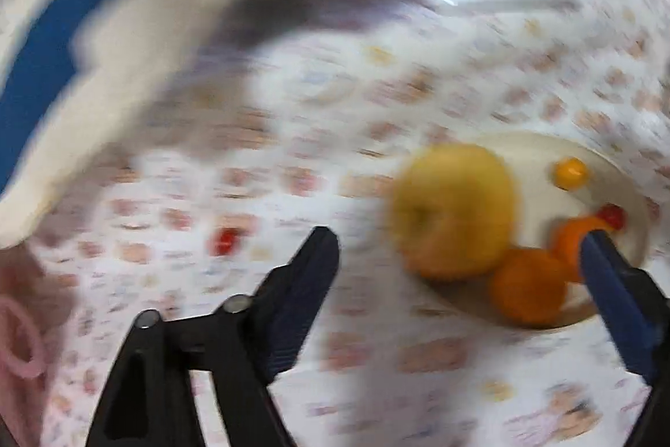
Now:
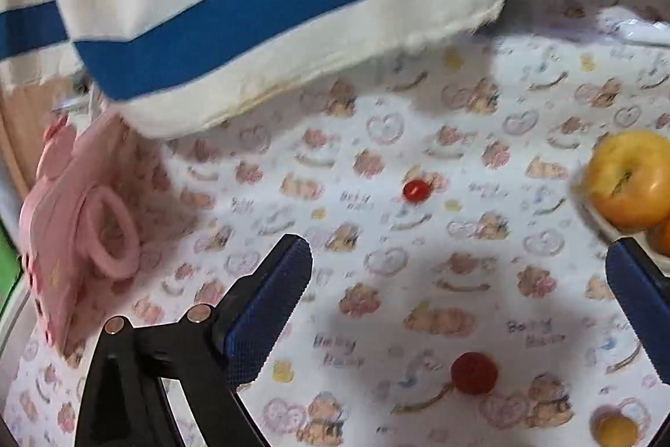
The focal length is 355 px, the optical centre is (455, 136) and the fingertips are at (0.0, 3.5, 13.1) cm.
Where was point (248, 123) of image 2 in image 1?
[67, 206]
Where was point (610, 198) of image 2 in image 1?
[406, 251]
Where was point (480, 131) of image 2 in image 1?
[265, 163]
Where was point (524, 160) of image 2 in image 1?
[336, 180]
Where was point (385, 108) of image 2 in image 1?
[163, 164]
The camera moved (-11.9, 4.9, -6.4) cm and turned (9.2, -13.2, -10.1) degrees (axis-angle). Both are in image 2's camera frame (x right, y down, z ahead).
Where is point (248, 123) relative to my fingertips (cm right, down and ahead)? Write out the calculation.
Same point in image 1: (67, 206)
Lens distortion: significant, but it mostly cancels in the depth
With the camera's turn undone = (67, 206) rotated by (-9.2, 13.2, 10.1) degrees = (196, 195)
Shift in y = 195 - 123 = 72 px
Pixels from centre = 195 - 136 = 59 px
Depth = (focal length × move down - pixels from centre × move ahead) / shift = (355 × 4.9 - 59 × (-6.4)) / 72 = (1739.5 - (-377.6)) / 72 = 2117.1 / 72 = 29.4 cm
Right of the camera ≈ -19.6 cm
Down from the camera ≈ -1.2 cm
Offset = (right, down, depth) - fingertips = (-19.6, -1.2, 29.4) - (0.0, 3.5, 13.1) = (-19.6, -4.7, 16.3) cm
Between the fingers? no
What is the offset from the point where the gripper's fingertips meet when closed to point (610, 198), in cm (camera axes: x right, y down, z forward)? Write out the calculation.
Same point in image 1: (406, 251)
Lens distortion: too large to triangulate
Estimated depth ≈ 25.7 cm
Right of the camera ≈ 12.2 cm
Down from the camera ≈ 4.9 cm
Offset = (right, down, depth) - fingertips = (12.2, 4.9, 25.7) - (0.0, 3.5, 13.1) = (12.2, 1.4, 12.6) cm
Between the fingers? no
